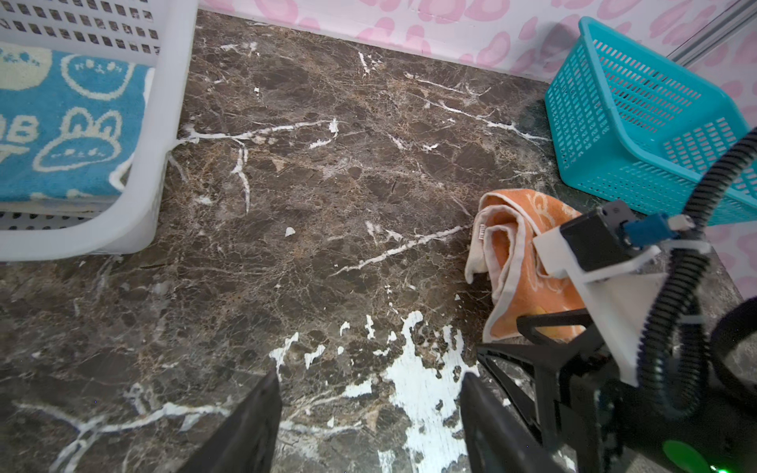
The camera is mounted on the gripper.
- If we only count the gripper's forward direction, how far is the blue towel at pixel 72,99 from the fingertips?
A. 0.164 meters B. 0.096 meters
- A. 0.164 meters
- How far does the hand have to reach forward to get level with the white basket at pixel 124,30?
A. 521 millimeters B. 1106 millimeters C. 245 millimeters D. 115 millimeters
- C. 245 millimeters
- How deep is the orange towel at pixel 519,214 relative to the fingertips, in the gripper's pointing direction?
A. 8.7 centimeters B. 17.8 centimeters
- B. 17.8 centimeters
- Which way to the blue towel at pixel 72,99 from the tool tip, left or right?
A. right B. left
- B. left
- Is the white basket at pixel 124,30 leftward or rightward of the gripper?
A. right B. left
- B. left
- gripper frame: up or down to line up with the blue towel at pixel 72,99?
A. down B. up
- B. up
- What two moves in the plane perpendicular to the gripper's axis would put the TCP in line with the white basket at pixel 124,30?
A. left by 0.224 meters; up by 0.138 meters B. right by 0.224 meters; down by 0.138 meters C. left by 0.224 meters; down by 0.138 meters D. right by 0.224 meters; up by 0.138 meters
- A. left by 0.224 meters; up by 0.138 meters
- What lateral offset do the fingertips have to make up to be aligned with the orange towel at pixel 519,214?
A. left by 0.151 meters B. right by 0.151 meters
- B. right by 0.151 meters
